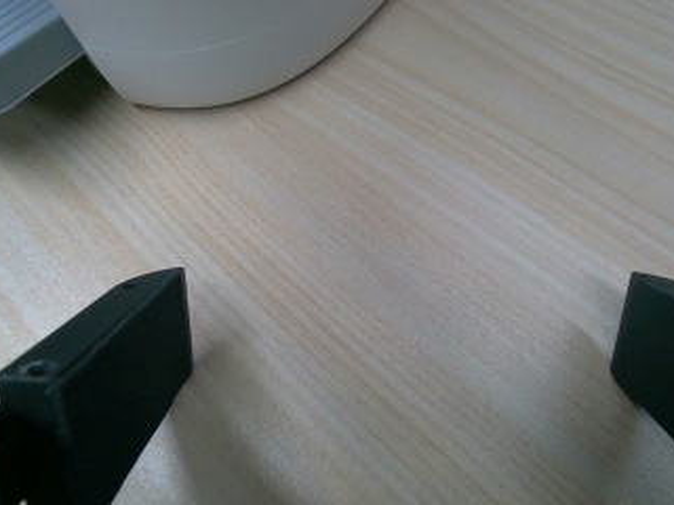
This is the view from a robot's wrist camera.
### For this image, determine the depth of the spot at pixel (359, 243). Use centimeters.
11.3

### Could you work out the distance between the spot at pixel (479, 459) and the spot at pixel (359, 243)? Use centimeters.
5.5

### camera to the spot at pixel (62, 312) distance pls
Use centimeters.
10.8

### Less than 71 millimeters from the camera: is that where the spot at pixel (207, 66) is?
no

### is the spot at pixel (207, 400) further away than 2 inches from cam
yes

